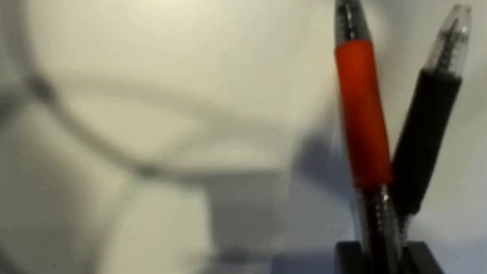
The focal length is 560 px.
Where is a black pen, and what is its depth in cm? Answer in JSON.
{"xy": [427, 133], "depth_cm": 14.8}
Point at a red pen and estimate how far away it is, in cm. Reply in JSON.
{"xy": [365, 113], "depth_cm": 14.1}
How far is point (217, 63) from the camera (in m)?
0.17
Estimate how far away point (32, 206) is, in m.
0.18
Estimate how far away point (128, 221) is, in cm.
18.7
